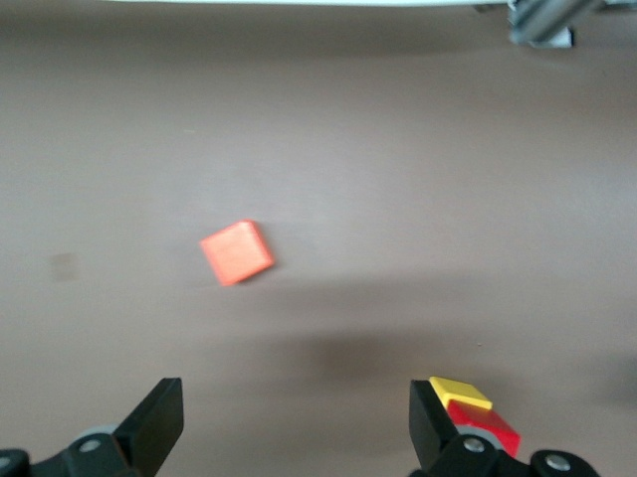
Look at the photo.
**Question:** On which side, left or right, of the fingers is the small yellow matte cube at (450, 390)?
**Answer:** Right

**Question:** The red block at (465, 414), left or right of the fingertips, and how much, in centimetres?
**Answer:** Right by 14.3 centimetres

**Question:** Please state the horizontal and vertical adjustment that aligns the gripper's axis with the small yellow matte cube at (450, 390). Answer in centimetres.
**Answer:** Right by 14.3 centimetres; down by 11.0 centimetres

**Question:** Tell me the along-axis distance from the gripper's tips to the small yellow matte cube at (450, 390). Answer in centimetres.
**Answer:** 22.3 centimetres

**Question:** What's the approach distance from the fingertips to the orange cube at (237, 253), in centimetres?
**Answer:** 20.5 centimetres

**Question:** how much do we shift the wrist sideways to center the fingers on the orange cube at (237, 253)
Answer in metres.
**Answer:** Left by 0.070 metres

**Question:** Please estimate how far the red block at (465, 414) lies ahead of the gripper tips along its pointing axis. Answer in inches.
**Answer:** 7.1 inches

